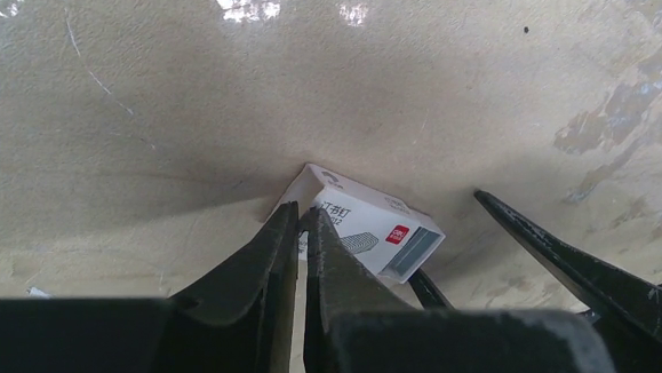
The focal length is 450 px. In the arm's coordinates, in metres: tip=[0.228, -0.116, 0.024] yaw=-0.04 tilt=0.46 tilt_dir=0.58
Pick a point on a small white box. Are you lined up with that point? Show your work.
Small white box: at (388, 236)
Where the gripper would land: (291, 189)
Gap right in the picture ≈ 0.034 m
Gap up in the picture ≈ -0.024 m
Picture right, in the arm's axes = (cos(yaw), sin(yaw)) = (cos(-0.04), sin(-0.04)) = (0.999, -0.040)
Picture up, in the arm's axes = (-sin(yaw), cos(yaw)) = (0.040, 0.999)
Move = gap right × picture right + gap up × picture up = 0.034 × (0.999, -0.040) + (-0.024) × (0.040, 0.999) = (0.033, -0.025) m
Goal = tip + move = (0.228, -0.116) + (0.033, -0.025) = (0.261, -0.141) m
Distance to move = √(0.033² + (-0.025)²) = 0.041 m
Lined up (within 0.02 m)? 0.041 ≥ 0.02, so no
